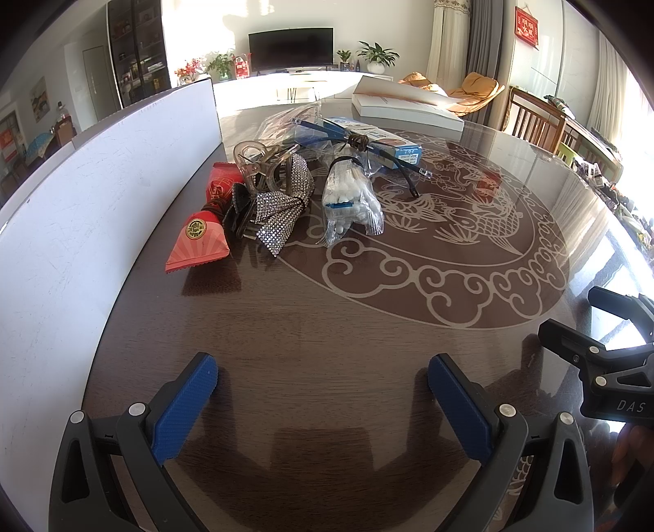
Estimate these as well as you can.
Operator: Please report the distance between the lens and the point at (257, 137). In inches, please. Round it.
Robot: That's 11 inches.
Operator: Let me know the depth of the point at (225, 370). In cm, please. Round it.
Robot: Its depth is about 11 centimeters.
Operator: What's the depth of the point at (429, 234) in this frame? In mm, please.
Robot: The point at (429, 234) sits about 172 millimeters away.
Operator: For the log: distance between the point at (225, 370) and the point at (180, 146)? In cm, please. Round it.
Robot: I'd say 22 centimeters.
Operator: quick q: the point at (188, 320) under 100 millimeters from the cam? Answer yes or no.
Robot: no
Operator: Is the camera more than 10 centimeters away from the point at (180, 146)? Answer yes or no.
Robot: yes
